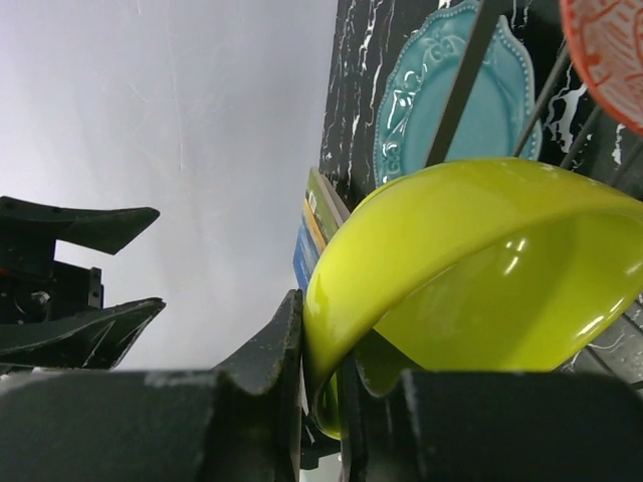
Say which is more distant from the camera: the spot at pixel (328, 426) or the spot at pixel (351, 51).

The spot at pixel (351, 51)

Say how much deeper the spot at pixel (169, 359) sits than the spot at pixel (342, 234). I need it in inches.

Approximately 27.9 in

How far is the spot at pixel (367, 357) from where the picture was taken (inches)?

Approximately 3.2 in

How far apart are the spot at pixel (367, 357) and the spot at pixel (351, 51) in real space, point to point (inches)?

Approximately 19.4 in

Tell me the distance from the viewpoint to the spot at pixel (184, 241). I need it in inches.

Approximately 26.4 in

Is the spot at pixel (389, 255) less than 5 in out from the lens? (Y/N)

Y

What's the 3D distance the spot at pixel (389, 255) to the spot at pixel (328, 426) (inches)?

Approximately 2.5 in

